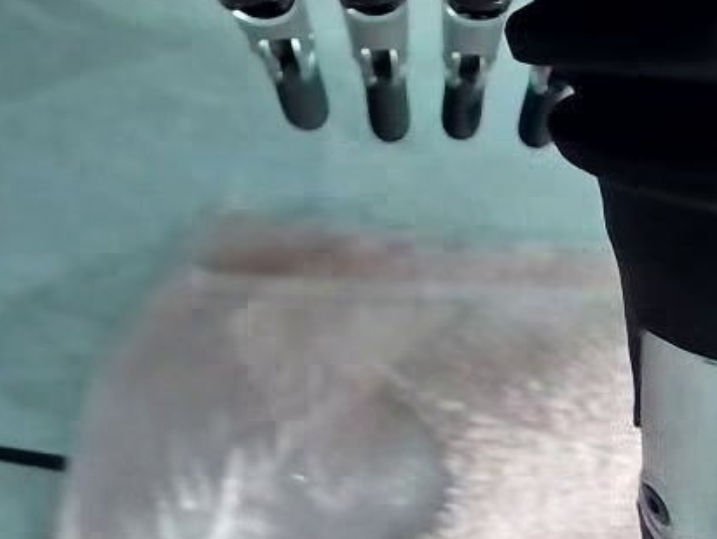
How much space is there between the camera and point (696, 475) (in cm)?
7.7

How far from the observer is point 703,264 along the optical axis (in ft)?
0.184

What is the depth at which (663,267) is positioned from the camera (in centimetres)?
6.2

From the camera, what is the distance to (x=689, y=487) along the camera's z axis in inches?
3.11

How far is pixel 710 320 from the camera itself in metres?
0.061

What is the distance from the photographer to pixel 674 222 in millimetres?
56

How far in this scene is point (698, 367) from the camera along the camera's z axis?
67mm
